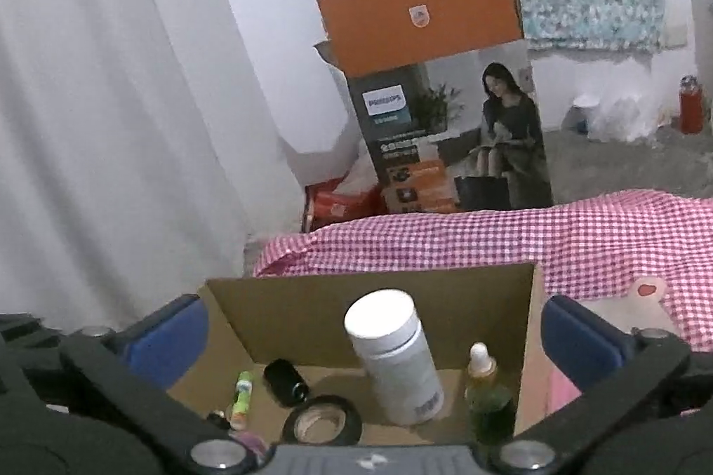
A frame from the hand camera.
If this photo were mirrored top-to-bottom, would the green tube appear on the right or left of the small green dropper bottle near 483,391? left
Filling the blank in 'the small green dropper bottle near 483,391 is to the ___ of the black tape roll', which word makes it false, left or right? left
